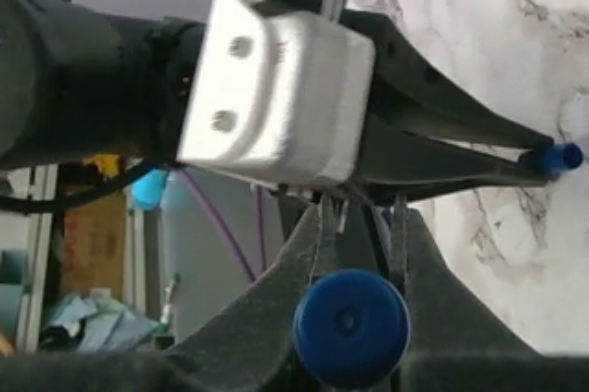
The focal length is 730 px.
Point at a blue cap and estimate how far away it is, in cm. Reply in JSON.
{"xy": [352, 332], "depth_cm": 8.3}
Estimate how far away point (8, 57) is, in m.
0.197
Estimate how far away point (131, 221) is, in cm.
252.3
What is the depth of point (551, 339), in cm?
31.5
